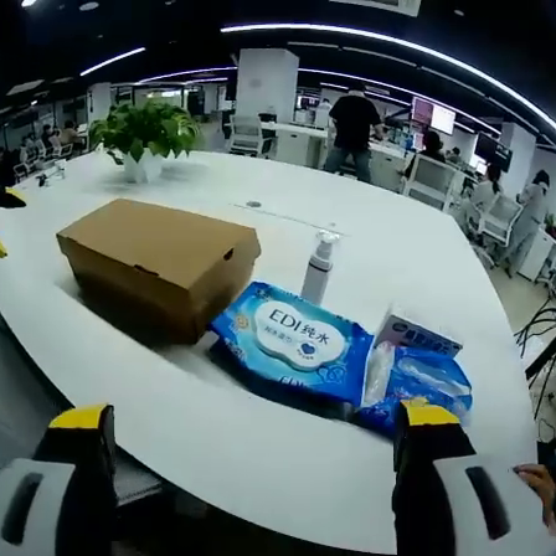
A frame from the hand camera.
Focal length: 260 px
- Camera-wise, the white pump bottle at [319, 267] or the potted plant at [145, 130], which is closer? Format: JSON
- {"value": "white pump bottle"}
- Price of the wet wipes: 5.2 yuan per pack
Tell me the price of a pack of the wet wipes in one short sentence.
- A pack of the wet wipes costs 5.2 yuan.
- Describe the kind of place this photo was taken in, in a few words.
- A large open-plan office
- Give the true size of the blue wipes pack at [288, 335] along its longest axis. Measure in cm. Format: JSON
- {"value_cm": 17.5}
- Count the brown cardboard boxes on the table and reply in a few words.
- One brown box
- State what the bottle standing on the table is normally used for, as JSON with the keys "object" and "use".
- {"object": "pump bottle", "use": "dispensing liquid"}
